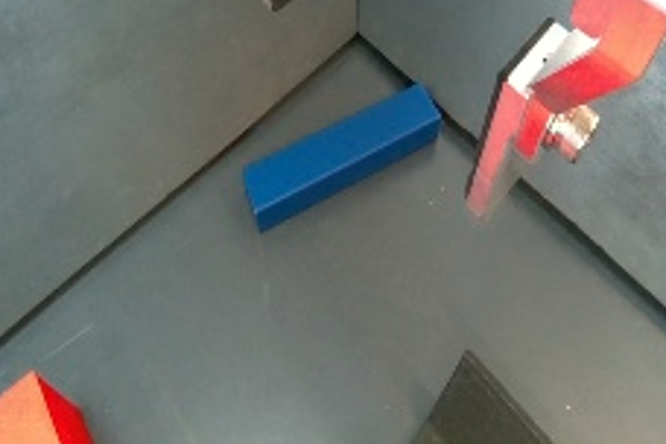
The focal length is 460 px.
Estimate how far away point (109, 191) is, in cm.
30.8
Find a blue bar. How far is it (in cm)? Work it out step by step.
Pixel: (293, 179)
Edge pixels: (252, 200), (434, 108)
Apparent size = √((434 − 252)² + (200 − 108)²) = 204 px
Real size ≈ 14.6 cm
Depth = focal length × real size / apparent size = 460 × 14.6 / 204 = 32.9 cm
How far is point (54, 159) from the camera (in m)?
0.290
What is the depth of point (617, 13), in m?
0.088
